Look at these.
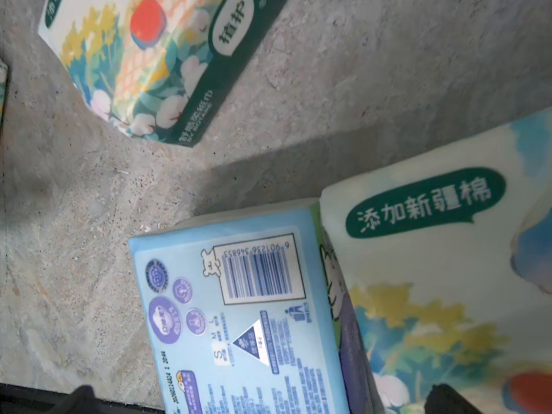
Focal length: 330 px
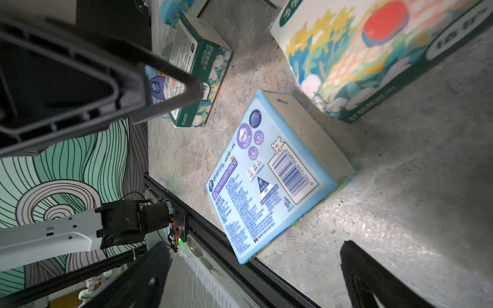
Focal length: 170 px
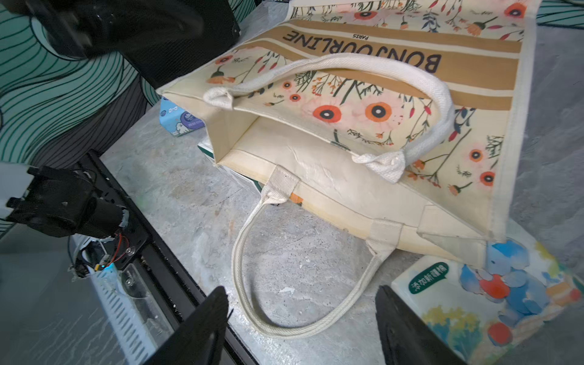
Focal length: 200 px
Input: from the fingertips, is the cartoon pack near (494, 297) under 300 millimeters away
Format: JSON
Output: {"answer": true}
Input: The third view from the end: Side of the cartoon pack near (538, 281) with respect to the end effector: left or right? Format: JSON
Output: {"answer": "right"}
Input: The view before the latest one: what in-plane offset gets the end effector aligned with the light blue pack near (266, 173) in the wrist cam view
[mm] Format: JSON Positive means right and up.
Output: {"right_mm": 12, "up_mm": 10}
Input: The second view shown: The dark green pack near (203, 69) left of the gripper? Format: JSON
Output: {"answer": true}
